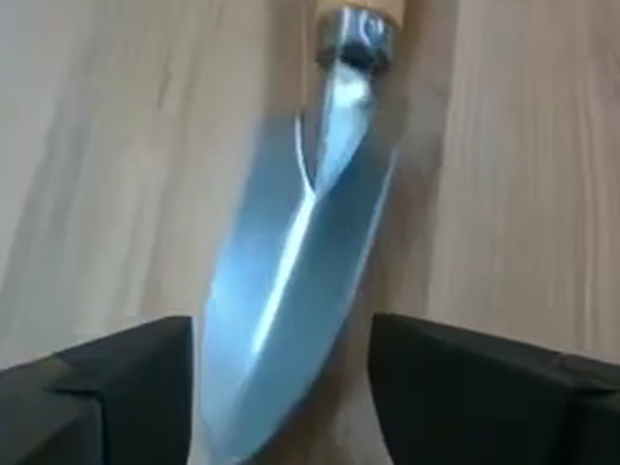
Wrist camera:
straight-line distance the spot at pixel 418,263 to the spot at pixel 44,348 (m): 0.076
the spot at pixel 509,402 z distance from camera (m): 0.076
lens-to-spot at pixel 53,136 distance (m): 0.160
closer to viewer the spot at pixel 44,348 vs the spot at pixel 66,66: spot at pixel 44,348
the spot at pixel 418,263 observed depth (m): 0.129
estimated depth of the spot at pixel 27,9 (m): 0.181
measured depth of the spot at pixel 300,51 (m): 0.153
